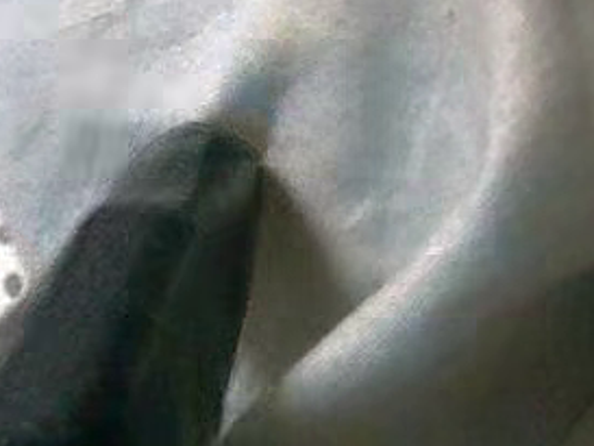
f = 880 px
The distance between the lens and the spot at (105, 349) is 6.3 cm.
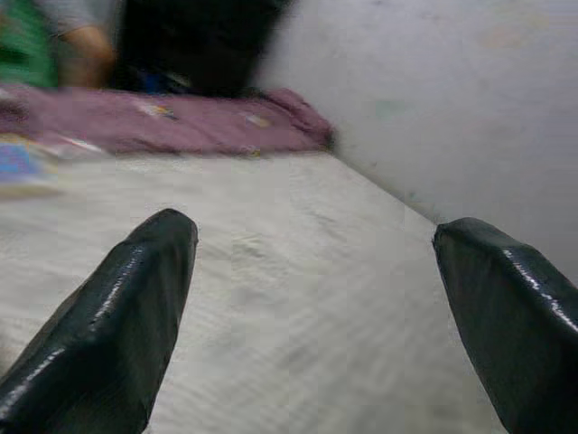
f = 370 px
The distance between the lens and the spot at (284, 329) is 67.1 cm.
